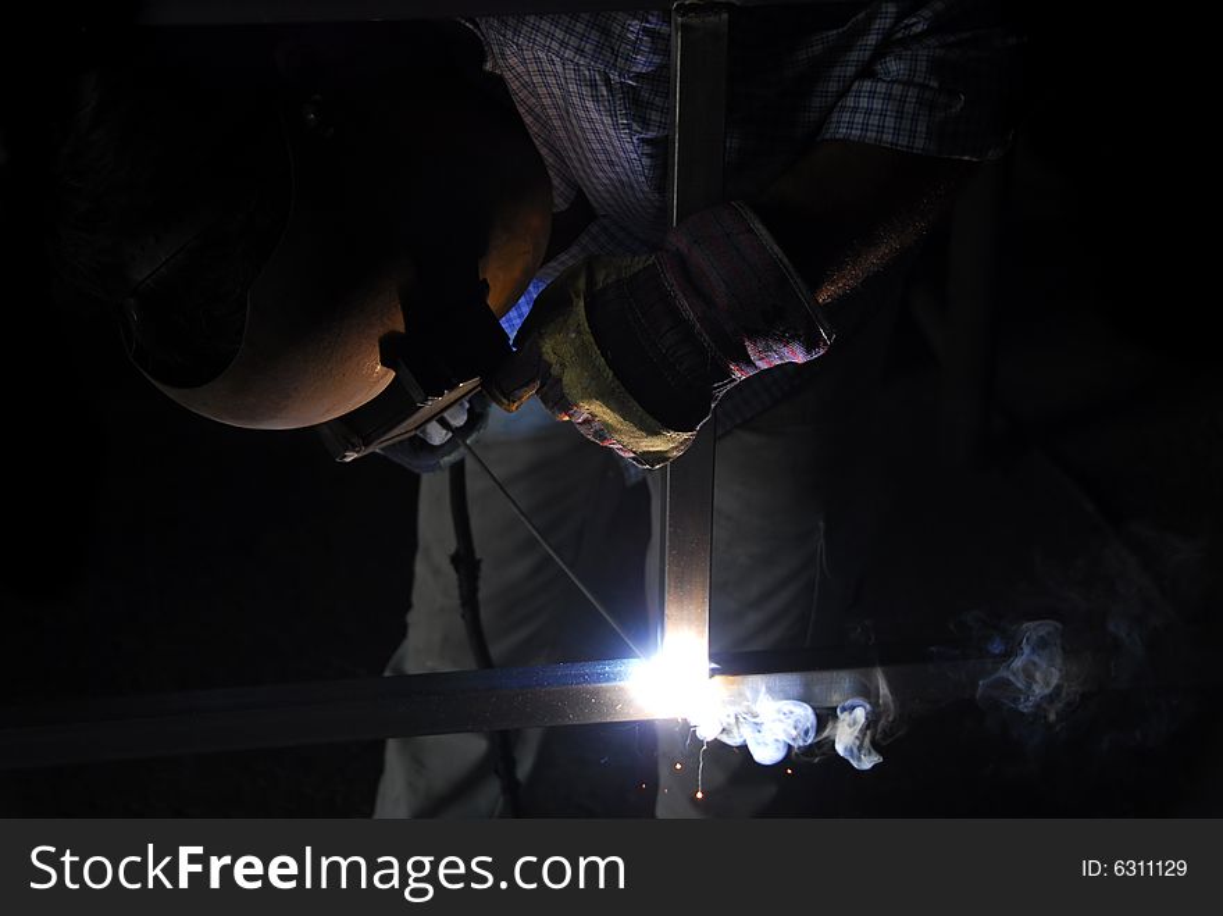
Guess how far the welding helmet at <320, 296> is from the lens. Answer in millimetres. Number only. 1555
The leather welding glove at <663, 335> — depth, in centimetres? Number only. 158.2
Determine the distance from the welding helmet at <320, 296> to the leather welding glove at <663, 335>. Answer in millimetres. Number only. 268
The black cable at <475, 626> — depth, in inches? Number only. 81.6
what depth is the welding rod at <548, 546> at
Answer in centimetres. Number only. 184.3
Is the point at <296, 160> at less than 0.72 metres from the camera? No.
